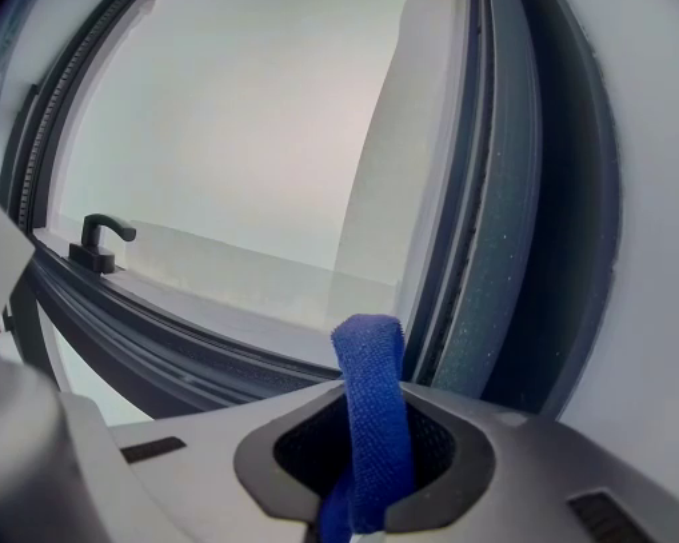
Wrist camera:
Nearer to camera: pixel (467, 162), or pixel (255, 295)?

pixel (467, 162)

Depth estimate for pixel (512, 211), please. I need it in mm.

63 mm

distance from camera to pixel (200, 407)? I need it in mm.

93 mm

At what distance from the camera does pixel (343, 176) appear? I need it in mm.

150 mm

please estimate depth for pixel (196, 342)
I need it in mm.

116 mm

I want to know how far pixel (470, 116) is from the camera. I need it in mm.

89 mm

